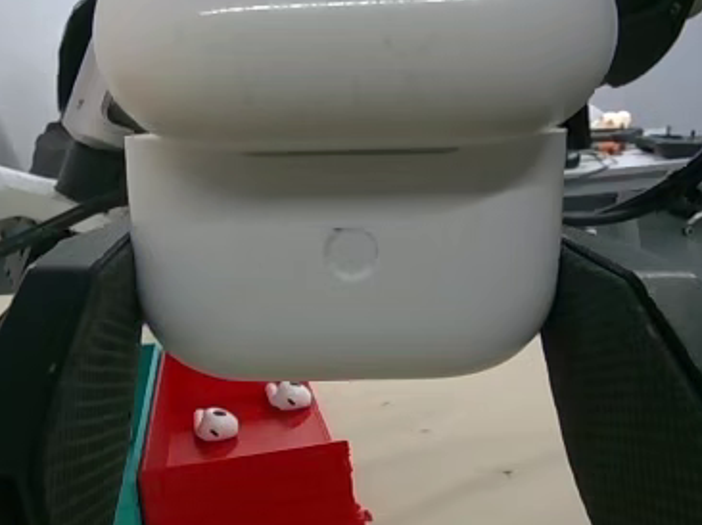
How far into the scene is the case at x=357, y=152, counting from the camera?
A) 4.6 cm
B) 8.3 cm
C) 14.8 cm

B)

In this image, is point x=77, y=307 over 5 cm away from the camera?
A) No
B) Yes

B)

Distance between point x=662, y=23 and the case at x=357, y=152 please
A) 18.1 cm
B) 26.1 cm

B)

checking depth order, point x=547, y=340 or point x=662, y=332 nearer the camera?
A) point x=547, y=340
B) point x=662, y=332

B)

Point x=662, y=23 vs point x=121, y=85: is the first one farther from the camera?
A) No
B) Yes

B)

Is point x=233, y=416 in excess of 20 cm from the lens?
A) No
B) Yes

B)

